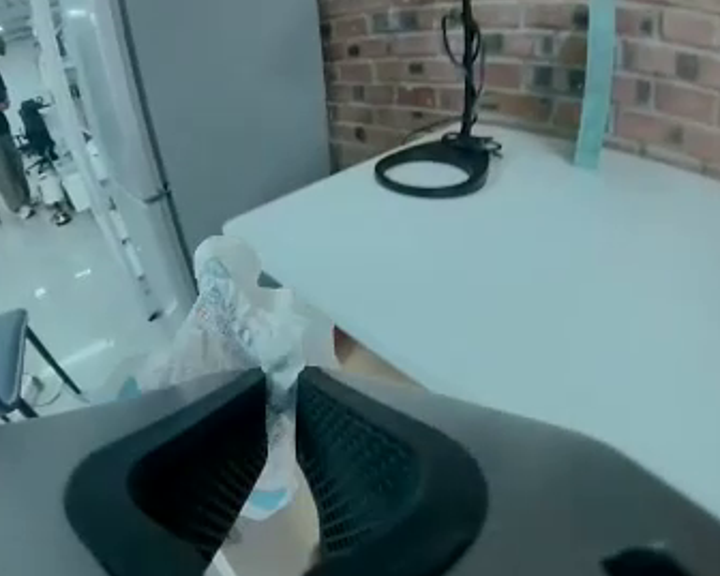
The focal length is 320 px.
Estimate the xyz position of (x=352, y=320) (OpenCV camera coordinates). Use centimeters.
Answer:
(-0.5, 2.4, 24.2)

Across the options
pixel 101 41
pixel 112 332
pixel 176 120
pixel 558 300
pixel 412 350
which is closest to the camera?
pixel 412 350

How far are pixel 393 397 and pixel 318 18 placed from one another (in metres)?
0.851

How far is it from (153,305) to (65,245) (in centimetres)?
129.3

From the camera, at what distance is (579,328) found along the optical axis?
232mm

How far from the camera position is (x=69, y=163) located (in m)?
1.551

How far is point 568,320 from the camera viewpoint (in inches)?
9.40

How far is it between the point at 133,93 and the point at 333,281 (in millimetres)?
496

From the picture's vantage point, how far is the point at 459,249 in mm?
303

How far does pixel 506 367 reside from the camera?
21.3 centimetres

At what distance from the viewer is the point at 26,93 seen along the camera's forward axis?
2.460m

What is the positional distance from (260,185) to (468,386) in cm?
66.2

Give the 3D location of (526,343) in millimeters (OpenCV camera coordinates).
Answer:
(115, 41, 226)

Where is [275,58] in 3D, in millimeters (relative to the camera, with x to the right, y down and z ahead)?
(-172, -502, 574)

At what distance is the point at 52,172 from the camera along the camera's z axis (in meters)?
1.643

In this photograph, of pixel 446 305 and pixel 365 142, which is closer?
pixel 446 305

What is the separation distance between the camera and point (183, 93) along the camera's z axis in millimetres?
463

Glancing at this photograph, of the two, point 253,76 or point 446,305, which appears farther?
point 253,76

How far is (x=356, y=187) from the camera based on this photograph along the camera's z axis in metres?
0.399

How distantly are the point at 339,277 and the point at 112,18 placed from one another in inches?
21.77

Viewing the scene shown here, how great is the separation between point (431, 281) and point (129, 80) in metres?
0.566

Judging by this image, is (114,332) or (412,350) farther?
(114,332)

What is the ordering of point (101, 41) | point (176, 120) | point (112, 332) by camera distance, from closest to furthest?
1. point (101, 41)
2. point (176, 120)
3. point (112, 332)
